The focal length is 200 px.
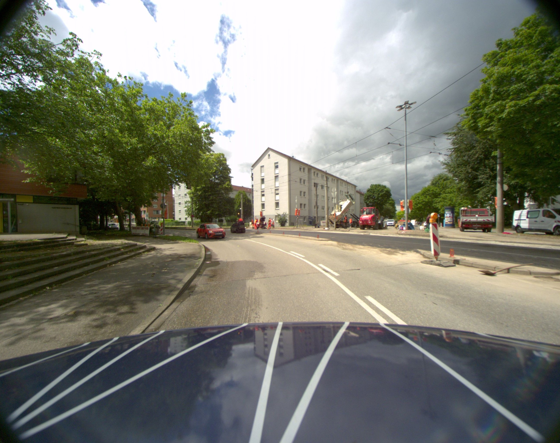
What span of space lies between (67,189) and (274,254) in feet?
64.4

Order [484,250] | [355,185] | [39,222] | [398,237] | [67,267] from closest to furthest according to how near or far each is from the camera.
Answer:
1. [67,267]
2. [484,250]
3. [398,237]
4. [39,222]
5. [355,185]

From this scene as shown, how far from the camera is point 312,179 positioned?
47065 mm

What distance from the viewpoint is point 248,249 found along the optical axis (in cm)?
1190

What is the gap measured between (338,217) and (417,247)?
18476 mm

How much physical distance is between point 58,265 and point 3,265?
96 centimetres

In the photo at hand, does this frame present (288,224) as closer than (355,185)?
Yes

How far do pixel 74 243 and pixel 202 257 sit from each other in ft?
26.5

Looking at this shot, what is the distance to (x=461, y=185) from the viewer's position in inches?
1342

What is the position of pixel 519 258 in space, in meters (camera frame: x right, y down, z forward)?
(8.21, 1.19, 6.79)

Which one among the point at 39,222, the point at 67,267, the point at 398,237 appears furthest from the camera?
the point at 39,222

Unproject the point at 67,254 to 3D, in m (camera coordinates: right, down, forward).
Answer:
(-7.59, 1.11, 6.99)

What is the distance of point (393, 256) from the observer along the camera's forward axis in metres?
8.12

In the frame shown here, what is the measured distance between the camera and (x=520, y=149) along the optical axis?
1244 centimetres

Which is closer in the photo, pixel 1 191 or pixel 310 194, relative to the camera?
pixel 1 191

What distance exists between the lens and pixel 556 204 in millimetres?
29901

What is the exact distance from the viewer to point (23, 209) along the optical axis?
1706cm

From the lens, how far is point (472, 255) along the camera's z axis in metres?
7.51

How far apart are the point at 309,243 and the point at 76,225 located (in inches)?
917

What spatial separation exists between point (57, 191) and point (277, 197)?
30.5m

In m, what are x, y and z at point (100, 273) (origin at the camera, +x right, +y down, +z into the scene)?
(-5.64, 1.55, 6.14)

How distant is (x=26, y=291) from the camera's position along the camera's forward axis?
4.28m

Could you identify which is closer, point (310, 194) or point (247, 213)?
point (310, 194)
